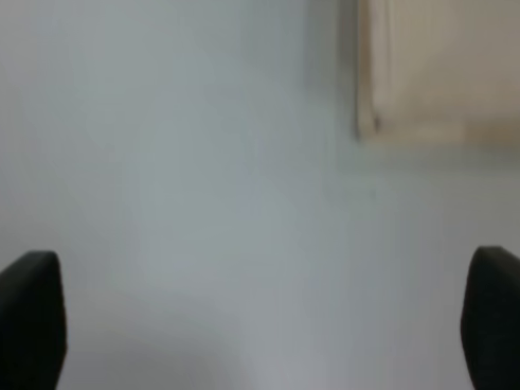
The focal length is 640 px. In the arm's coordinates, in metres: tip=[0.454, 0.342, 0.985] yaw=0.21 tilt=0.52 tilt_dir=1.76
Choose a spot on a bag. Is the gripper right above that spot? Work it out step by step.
Bag: at (462, 19)
Spot straight below the gripper: (244, 242)
Error right in the picture: about 0.114 m
Error up in the picture: about 0.117 m
Picture right, in the arm's axes = (cos(yaw), sin(yaw)) = (cos(0.21), sin(0.21)) = (0.978, 0.208)
Picture up, in the arm's axes = (-sin(yaw), cos(yaw)) = (-0.208, 0.978)
Move = error right * picture right + error up * picture up = 0.114 * (0.978, 0.208) + 0.117 * (-0.208, 0.978) = (0.087, 0.138) m
New position = tip + move = (0.454, 0.342) + (0.087, 0.138) = (0.541, 0.480) m
Distance to move = sqrt(0.087^2 + 0.138^2) = 0.163 m
Lined up (within 0.02 m)? 0.163 >= 0.02, so no
